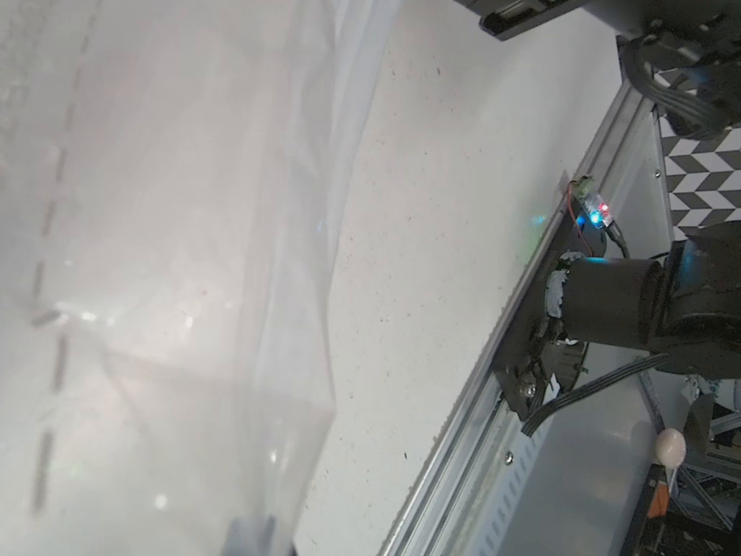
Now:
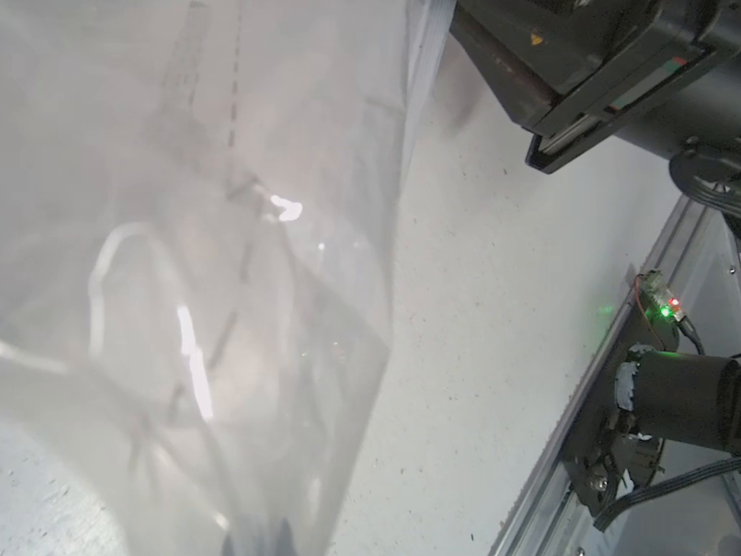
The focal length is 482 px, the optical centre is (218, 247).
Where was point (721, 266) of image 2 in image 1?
[647, 171]
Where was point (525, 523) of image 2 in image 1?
[458, 435]
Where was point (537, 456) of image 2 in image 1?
[470, 370]
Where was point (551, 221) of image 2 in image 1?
[487, 127]
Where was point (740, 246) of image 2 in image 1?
[667, 149]
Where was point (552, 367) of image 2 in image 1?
[486, 280]
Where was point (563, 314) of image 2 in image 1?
[497, 225]
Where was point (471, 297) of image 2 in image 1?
[404, 213]
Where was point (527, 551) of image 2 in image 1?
[459, 461]
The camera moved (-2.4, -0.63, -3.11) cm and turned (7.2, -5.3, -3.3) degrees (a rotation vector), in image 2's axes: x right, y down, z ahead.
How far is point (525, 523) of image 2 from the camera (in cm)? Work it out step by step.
In image 1: (458, 435)
Lens distortion: small, but non-square pixels can throw off triangulation
Depth by eye ≈ 31.8 cm
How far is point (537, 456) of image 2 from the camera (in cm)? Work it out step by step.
In image 1: (470, 370)
Lens distortion: small, but non-square pixels can throw off triangulation
Depth by eye ≈ 32.9 cm
